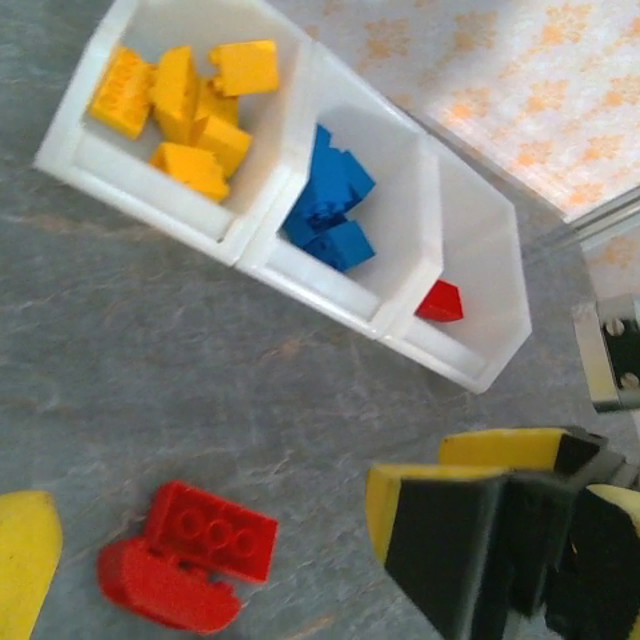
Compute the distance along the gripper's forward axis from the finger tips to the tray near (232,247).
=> 233 millimetres
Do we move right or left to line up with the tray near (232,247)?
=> Left
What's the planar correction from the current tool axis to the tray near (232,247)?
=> 48 millimetres to the left and 25 millimetres down
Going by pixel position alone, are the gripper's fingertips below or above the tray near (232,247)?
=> Below
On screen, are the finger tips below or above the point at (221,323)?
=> Below
